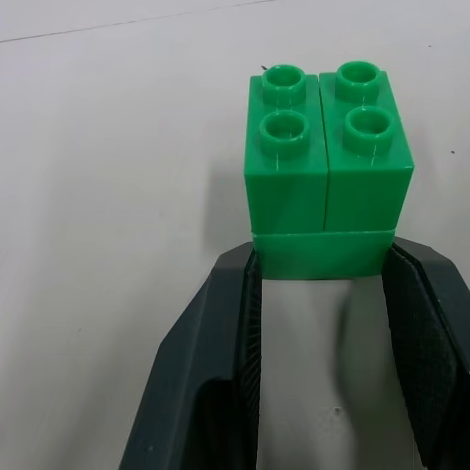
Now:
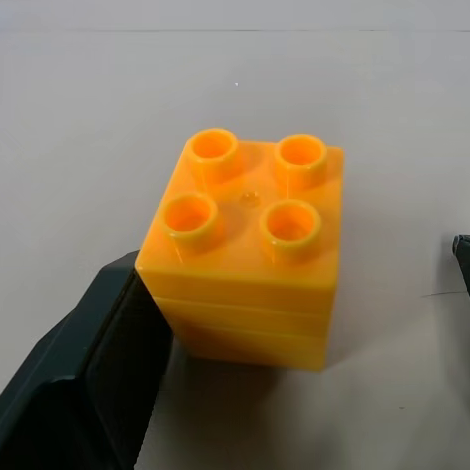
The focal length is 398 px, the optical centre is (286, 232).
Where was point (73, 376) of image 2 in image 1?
on the gripper
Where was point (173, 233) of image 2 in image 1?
moved
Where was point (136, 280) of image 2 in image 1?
on the gripper
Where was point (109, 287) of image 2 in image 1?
on the gripper
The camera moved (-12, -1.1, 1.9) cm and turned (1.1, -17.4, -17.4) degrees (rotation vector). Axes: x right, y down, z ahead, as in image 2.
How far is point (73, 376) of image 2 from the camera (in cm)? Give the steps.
Same point in image 1: it moves with the camera, so can't triangulate
Depth by eye ≈ 5.4 cm
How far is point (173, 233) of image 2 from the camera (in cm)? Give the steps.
Same point in image 1: it moved, so can't triangulate
Depth by eye ≈ 6.1 cm
